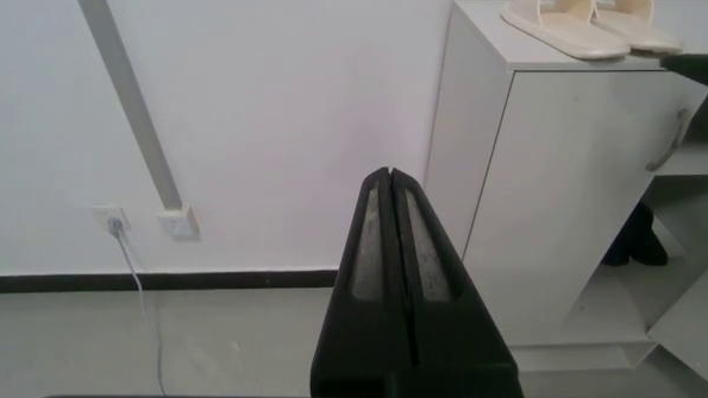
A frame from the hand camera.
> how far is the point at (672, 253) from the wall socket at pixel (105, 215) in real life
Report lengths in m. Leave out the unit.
1.15
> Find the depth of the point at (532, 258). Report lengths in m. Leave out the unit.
0.58
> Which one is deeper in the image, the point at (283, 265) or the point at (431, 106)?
point at (283, 265)
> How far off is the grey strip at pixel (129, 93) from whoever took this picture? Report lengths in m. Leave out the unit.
0.66
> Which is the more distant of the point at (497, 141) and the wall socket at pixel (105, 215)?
wall socket at pixel (105, 215)
